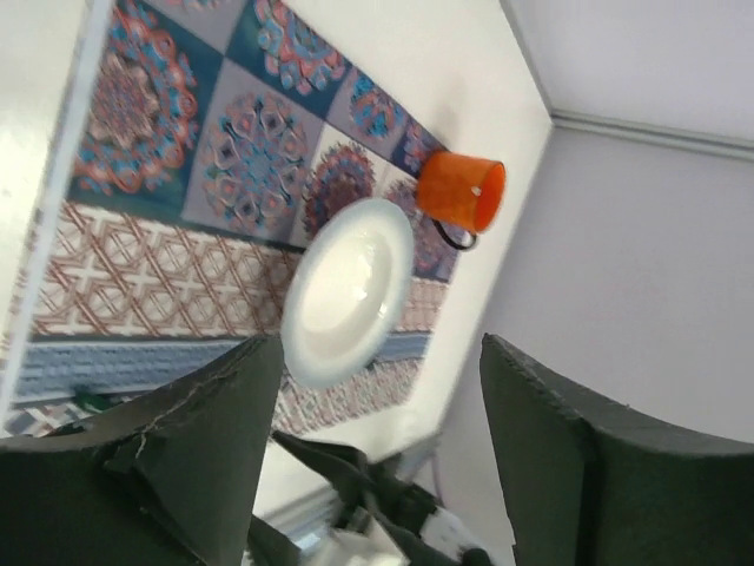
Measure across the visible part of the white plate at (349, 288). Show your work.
Actual span ≈ 20.3 cm
Opposite edges: (311, 386), (385, 200)
Span in the image = √((385 - 311)² + (386 - 200)²) = 200 px
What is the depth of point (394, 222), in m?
0.493
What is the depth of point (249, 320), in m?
0.419
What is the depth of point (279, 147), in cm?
38.1
